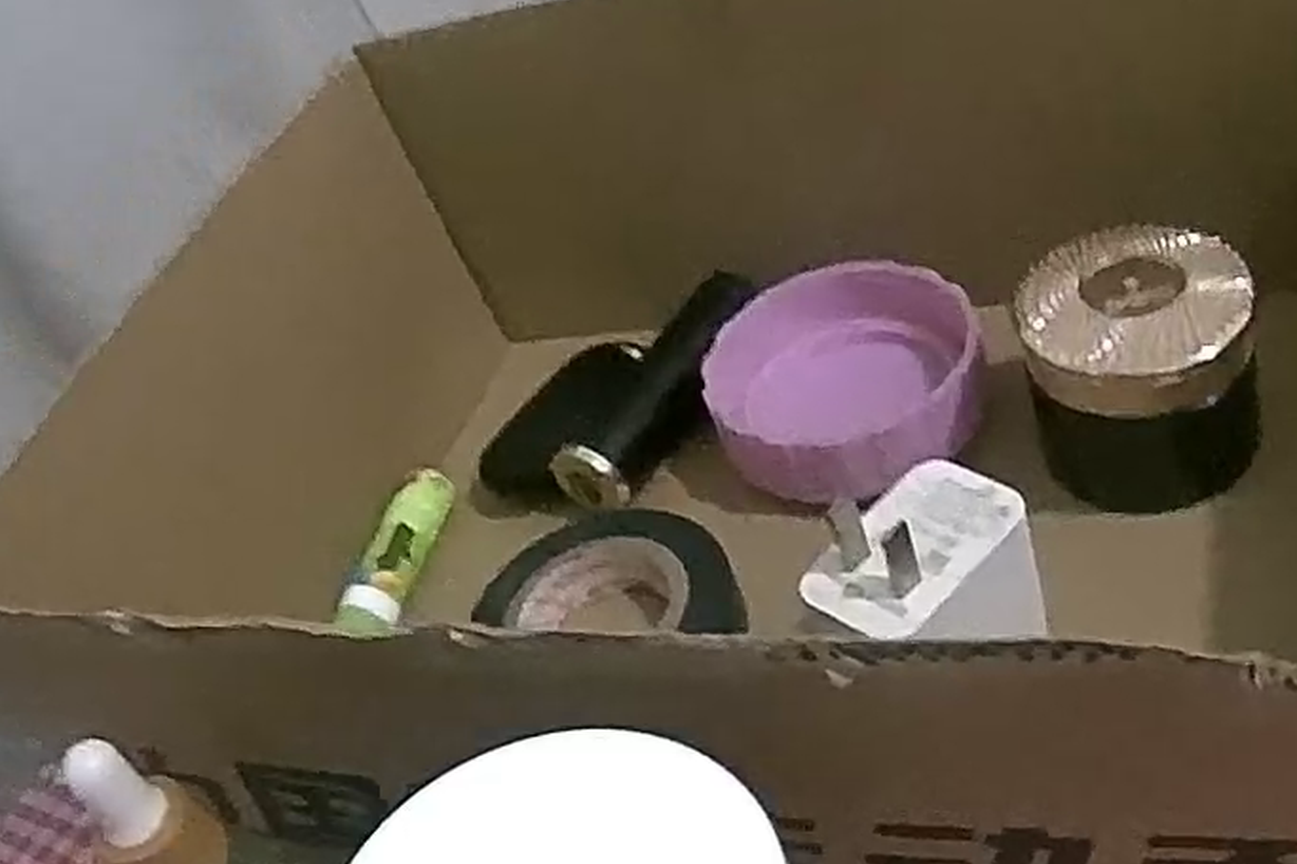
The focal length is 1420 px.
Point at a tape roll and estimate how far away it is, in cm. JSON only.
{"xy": [608, 582], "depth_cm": 36.1}
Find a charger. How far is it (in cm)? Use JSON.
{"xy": [921, 566], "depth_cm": 27.2}
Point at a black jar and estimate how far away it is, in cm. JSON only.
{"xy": [1142, 386], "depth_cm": 29.6}
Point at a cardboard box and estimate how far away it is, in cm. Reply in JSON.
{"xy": [1132, 787], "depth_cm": 17.6}
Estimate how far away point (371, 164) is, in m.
0.402
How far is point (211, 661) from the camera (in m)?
0.233
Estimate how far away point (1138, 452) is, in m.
0.308
